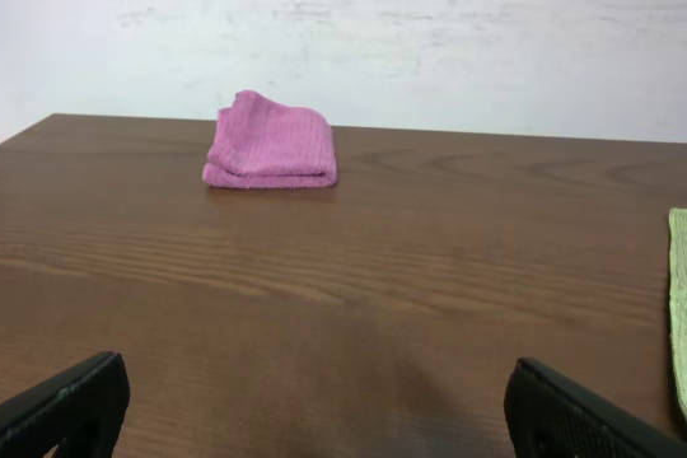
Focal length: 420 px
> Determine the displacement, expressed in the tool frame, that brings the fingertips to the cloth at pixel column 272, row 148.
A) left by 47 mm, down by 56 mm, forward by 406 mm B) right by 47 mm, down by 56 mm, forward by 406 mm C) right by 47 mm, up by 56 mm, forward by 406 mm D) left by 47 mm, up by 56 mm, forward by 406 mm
A) left by 47 mm, down by 56 mm, forward by 406 mm
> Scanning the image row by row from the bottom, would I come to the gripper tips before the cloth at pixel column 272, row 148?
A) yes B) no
A) yes
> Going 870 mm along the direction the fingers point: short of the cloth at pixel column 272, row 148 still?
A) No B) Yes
A) No
